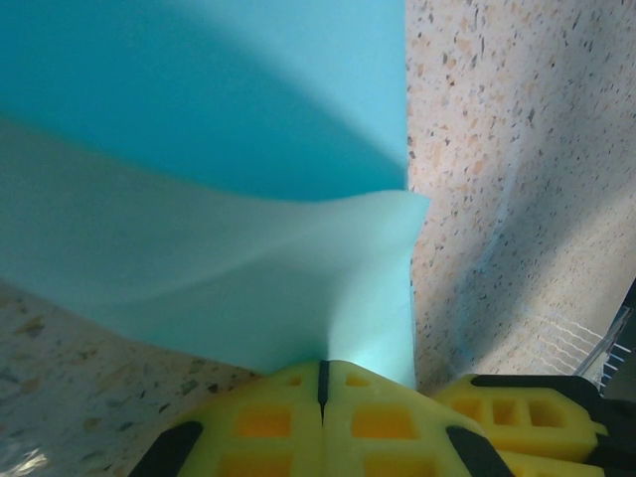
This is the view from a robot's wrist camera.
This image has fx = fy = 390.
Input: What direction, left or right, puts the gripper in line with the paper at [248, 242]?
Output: Left, no doubt.
